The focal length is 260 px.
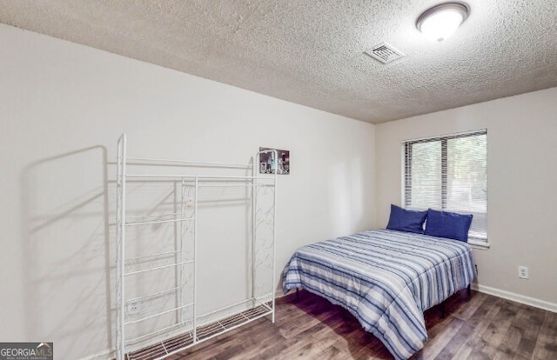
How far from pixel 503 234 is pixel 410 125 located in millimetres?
1788

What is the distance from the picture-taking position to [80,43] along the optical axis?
1847 mm

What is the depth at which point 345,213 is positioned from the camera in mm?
3785

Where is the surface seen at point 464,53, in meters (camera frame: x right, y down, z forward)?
(1.40, -0.95, 1.93)

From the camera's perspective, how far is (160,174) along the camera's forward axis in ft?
7.08

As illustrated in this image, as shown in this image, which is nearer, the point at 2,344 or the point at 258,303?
the point at 2,344

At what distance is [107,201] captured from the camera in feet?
6.37

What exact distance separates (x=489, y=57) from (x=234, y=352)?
303 cm

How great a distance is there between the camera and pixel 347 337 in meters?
2.20

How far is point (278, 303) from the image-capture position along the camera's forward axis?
9.29ft

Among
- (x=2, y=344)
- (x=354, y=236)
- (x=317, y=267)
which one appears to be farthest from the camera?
(x=354, y=236)

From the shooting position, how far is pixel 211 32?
66.8 inches

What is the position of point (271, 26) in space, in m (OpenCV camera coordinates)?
(-0.04, -0.97, 1.62)

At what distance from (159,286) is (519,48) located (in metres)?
3.30

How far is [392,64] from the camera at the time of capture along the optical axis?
2127mm

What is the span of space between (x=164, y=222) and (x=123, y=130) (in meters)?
0.79

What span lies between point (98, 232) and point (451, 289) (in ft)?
10.4

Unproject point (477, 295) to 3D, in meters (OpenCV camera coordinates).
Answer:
(2.33, 1.35, 3.02)

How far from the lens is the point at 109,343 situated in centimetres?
193

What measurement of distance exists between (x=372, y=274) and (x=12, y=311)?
253cm

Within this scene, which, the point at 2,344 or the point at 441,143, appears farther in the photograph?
the point at 441,143

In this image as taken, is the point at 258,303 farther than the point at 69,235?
Yes

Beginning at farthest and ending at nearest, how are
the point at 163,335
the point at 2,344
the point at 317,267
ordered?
the point at 317,267, the point at 163,335, the point at 2,344
